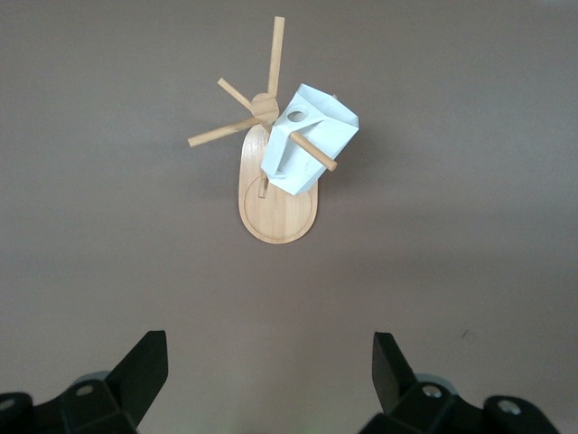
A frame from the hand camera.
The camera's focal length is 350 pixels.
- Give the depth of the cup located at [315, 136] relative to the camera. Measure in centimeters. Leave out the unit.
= 36.5
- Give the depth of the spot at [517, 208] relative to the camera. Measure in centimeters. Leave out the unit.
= 61.5
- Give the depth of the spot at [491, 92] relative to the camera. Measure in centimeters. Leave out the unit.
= 58.9
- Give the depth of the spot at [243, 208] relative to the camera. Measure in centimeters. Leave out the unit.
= 61.5
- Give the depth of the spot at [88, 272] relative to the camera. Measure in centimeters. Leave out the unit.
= 64.3
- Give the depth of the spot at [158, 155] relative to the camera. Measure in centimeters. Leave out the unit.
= 61.1
